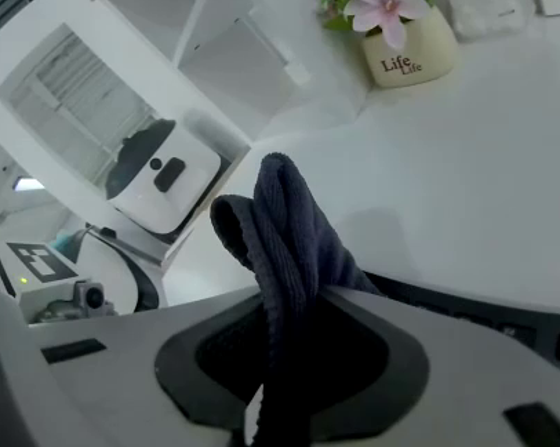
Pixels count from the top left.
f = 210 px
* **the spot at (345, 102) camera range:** 0.230 metres
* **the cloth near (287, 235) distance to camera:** 0.095 metres
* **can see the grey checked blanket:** no
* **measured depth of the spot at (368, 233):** 0.155 metres
